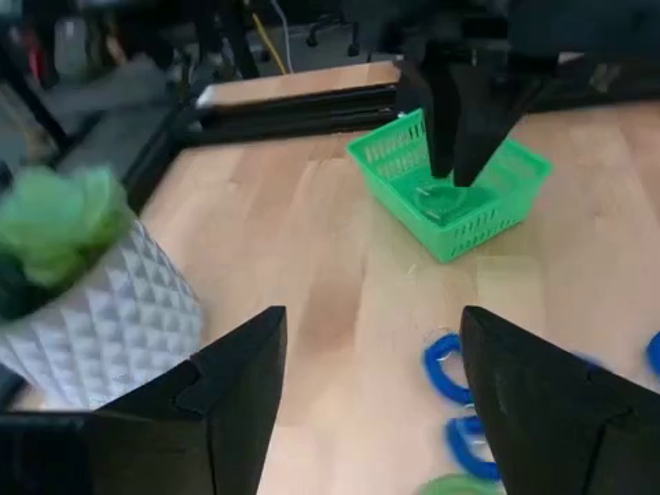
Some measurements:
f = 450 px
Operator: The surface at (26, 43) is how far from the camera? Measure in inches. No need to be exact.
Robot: 138 in
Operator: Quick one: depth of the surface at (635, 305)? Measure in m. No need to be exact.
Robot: 0.31 m
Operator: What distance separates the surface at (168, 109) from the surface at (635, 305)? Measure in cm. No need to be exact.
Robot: 294 cm
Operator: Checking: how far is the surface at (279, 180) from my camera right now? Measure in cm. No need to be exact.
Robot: 52 cm
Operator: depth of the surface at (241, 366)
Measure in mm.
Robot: 73 mm
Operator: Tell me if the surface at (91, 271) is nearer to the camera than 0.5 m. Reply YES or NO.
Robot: YES
